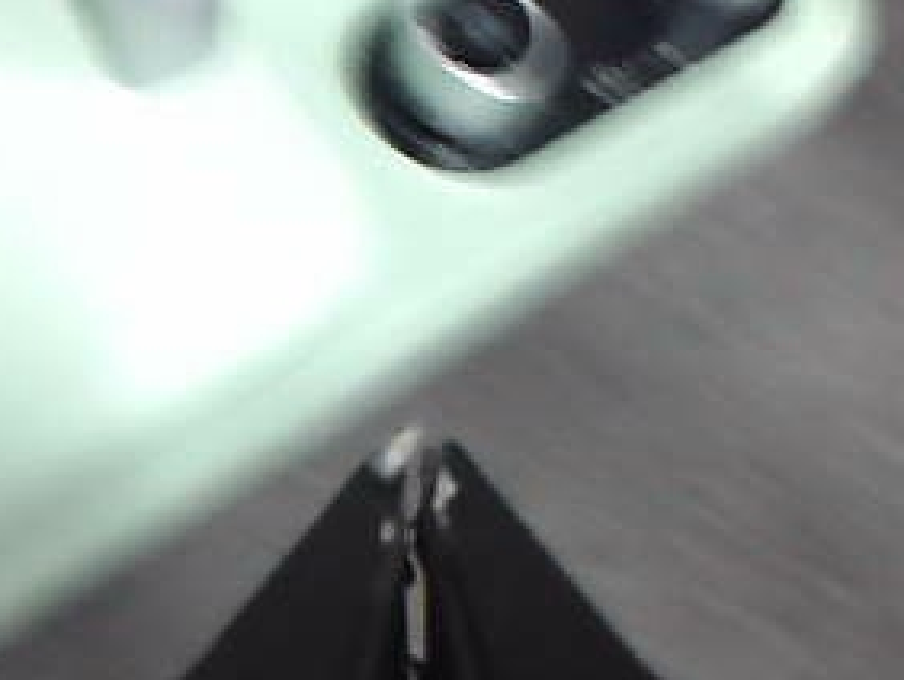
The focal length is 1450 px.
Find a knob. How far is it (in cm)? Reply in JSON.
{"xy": [472, 62], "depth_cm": 31.7}
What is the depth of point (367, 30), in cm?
33.0
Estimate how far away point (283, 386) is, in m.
0.268
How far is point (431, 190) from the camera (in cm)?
30.9
